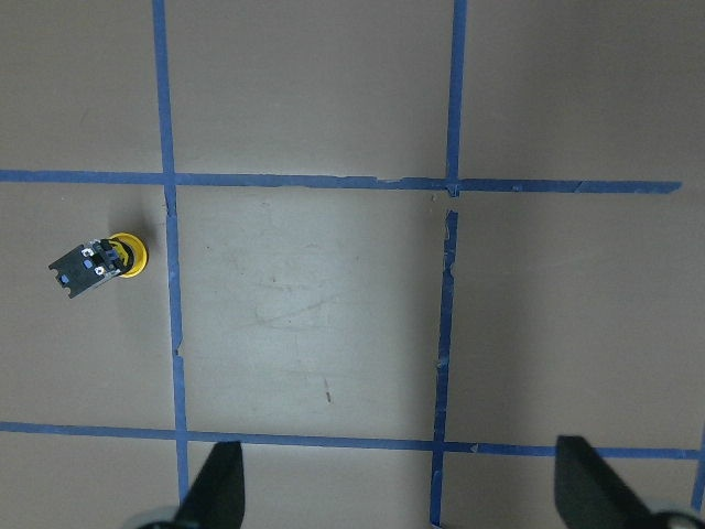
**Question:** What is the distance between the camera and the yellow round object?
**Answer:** 430 mm

